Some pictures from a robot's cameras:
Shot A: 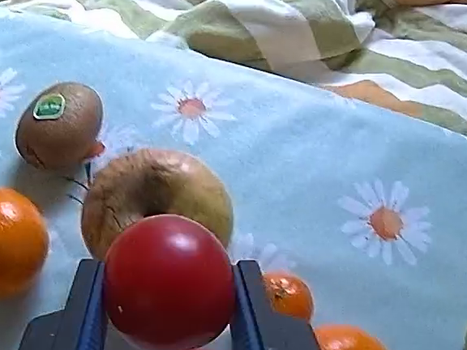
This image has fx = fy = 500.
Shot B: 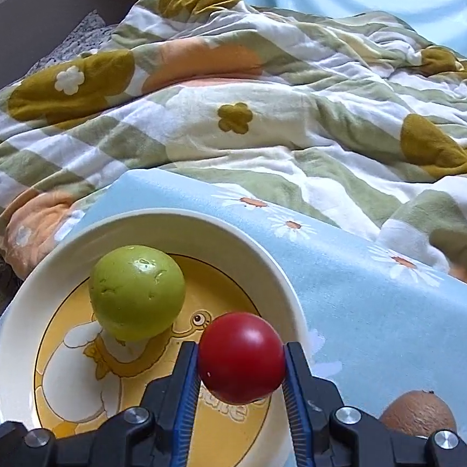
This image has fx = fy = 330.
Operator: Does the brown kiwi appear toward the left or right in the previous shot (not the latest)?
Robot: Left.
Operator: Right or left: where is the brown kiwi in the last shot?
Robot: Right.
